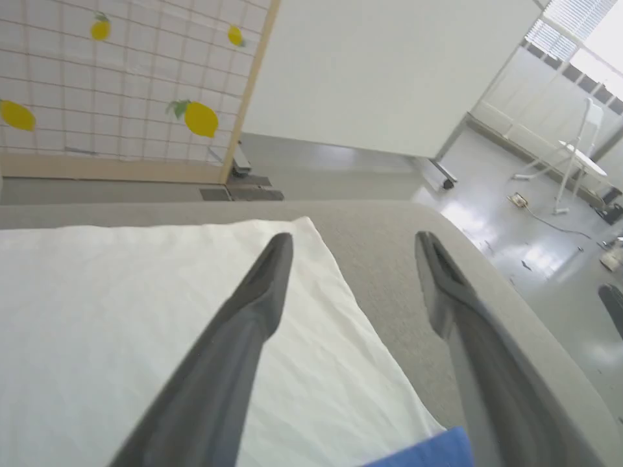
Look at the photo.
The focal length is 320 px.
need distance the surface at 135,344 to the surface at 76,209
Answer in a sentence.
Going straight from the surface at 135,344 to the surface at 76,209 covers 155 mm.
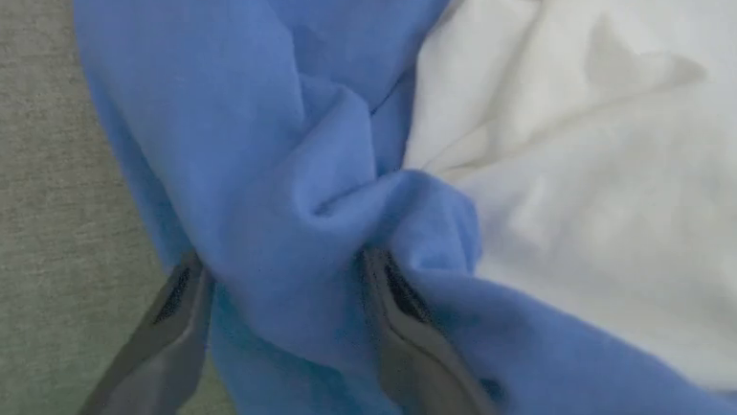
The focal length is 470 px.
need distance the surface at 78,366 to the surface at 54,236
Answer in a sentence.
Going straight from the surface at 78,366 to the surface at 54,236 covers 35 mm.
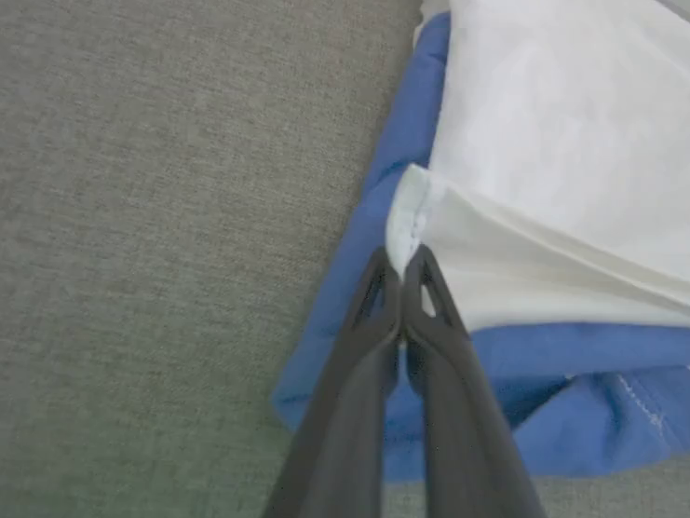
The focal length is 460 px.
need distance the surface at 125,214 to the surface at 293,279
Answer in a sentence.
Going straight from the surface at 125,214 to the surface at 293,279 covers 48 mm.
